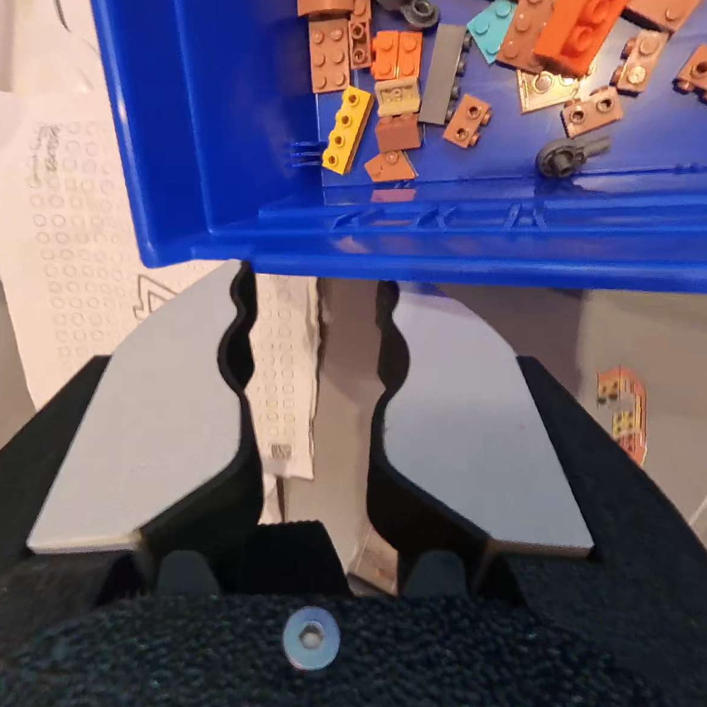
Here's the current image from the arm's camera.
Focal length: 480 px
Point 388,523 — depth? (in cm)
7.7
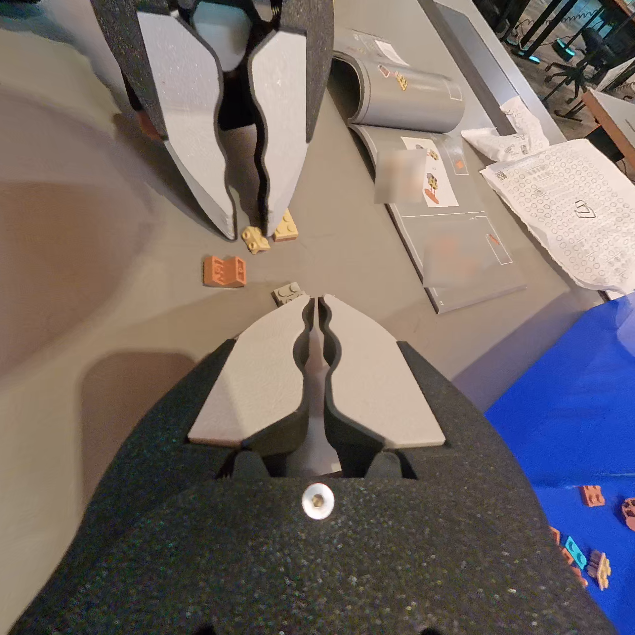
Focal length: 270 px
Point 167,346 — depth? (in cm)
13.4
